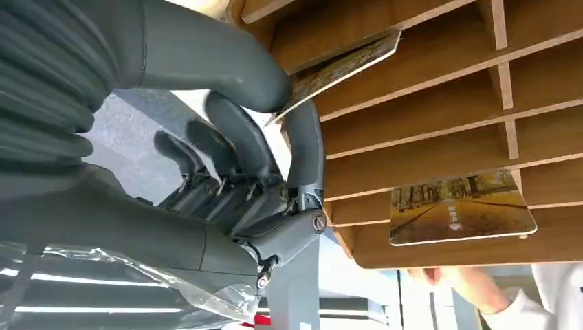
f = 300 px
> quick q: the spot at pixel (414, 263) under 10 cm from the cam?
No
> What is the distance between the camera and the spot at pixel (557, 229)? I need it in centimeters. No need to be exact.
16 cm
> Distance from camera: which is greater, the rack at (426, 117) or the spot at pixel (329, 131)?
The spot at pixel (329, 131)
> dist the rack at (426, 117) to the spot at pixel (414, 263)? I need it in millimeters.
92 mm
